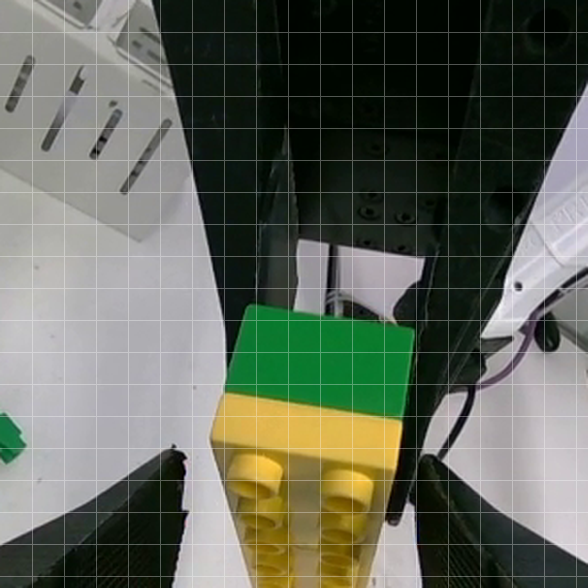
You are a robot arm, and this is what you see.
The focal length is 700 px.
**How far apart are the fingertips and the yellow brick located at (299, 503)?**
2.1 cm.

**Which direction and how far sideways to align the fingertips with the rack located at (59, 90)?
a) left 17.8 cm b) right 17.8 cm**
a

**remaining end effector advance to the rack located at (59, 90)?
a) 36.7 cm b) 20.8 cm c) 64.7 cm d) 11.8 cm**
a

